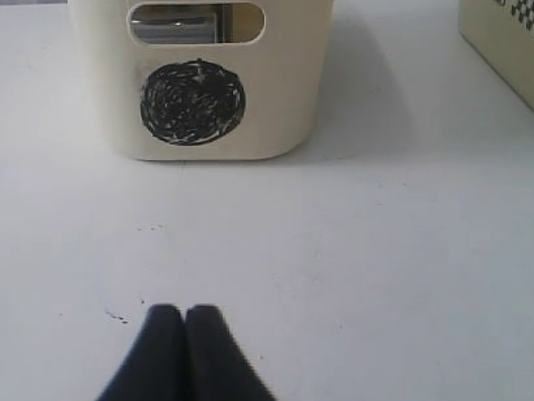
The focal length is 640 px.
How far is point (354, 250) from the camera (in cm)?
36.5
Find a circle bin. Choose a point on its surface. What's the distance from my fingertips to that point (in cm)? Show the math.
Where the fingertips would meet: pixel (184, 351), depth ≈ 12.0 cm
Circle bin: pixel (236, 98), depth ≈ 40.4 cm
Ahead = object depth − fingertip depth = 40.4 − 12.0 = 28.4 cm
Right of the fingertips ≈ 3.7 cm
Down from the fingertips ≈ -8.4 cm
Distance = √(ahead² + right² + down²) = √(28.4² + 3.7² + (-8.4)²) = 29.8 cm
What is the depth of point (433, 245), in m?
0.366
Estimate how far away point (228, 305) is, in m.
0.333
